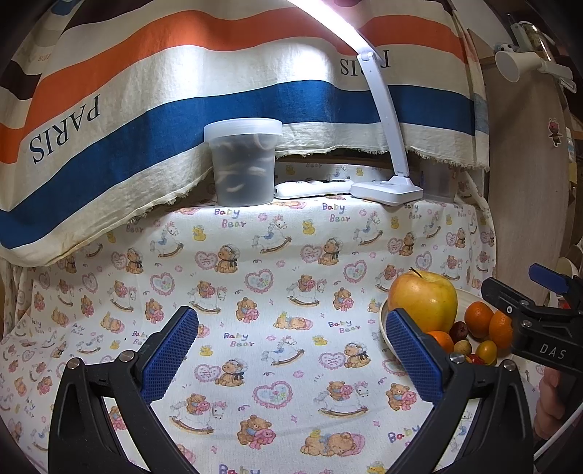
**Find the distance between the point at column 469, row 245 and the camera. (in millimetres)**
It's roughly 328 millimetres from the lens.

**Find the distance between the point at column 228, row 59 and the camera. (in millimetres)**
It's roughly 246 millimetres from the lens.

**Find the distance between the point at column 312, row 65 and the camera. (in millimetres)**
It's roughly 242 millimetres from the lens.

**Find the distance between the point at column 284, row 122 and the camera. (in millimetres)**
It's roughly 288 millimetres from the lens.

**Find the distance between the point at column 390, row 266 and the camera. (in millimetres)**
It's roughly 316 millimetres from the lens.

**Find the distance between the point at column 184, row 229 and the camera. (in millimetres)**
It's roughly 248 millimetres from the lens.

